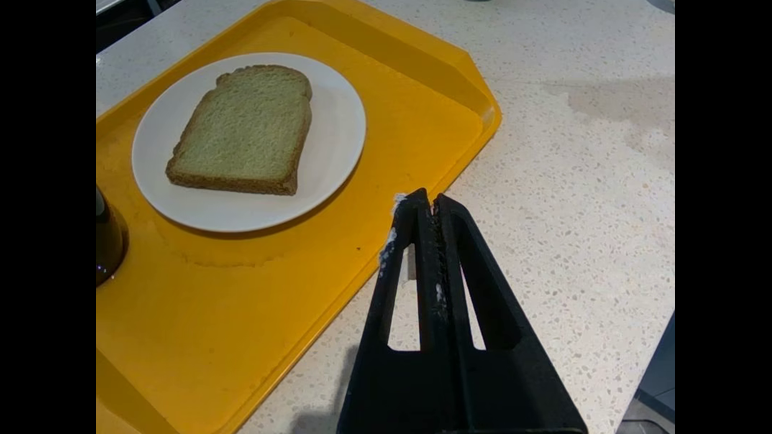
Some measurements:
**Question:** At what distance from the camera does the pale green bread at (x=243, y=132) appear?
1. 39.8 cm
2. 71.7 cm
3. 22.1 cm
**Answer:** 1

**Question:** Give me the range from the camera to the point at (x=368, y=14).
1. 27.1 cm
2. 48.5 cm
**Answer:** 2

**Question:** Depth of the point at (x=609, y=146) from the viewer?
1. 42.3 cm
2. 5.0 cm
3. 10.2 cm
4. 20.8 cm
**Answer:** 1

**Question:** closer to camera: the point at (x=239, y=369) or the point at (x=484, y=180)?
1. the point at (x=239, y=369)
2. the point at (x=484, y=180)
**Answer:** 1

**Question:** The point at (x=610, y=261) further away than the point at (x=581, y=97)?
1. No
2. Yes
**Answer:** 1

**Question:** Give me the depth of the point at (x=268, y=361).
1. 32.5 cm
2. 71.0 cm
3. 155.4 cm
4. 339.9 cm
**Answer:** 1

